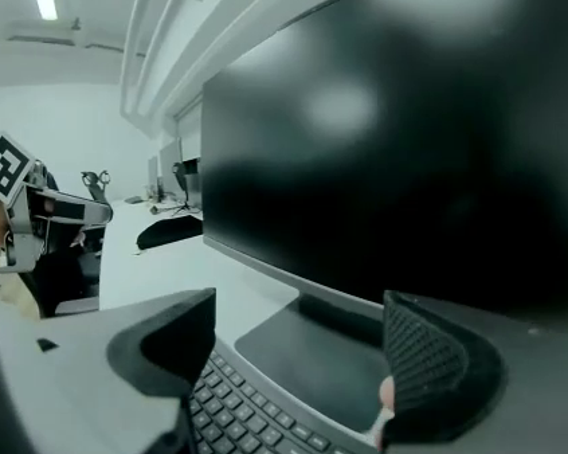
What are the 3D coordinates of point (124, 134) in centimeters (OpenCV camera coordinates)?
(-257.9, -135.6, 255.3)

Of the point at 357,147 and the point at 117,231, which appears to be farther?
the point at 117,231

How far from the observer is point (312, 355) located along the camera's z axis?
0.27 metres

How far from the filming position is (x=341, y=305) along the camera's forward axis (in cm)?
20.6

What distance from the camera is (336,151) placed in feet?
0.58

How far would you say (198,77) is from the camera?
4.275ft

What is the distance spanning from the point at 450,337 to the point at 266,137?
0.814 feet

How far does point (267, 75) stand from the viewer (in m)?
0.21

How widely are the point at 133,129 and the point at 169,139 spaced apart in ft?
3.36

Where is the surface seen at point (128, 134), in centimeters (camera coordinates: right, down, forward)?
(-253.0, -136.9, 259.4)

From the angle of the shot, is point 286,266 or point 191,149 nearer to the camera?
point 286,266

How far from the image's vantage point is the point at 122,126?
2.51m

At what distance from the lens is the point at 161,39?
0.97 metres

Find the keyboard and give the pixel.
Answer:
(266,447)

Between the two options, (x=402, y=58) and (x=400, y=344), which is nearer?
(x=400, y=344)

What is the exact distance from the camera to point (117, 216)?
49.74 inches

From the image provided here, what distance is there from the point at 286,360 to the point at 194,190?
125.0cm

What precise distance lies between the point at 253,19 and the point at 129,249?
3.968 ft
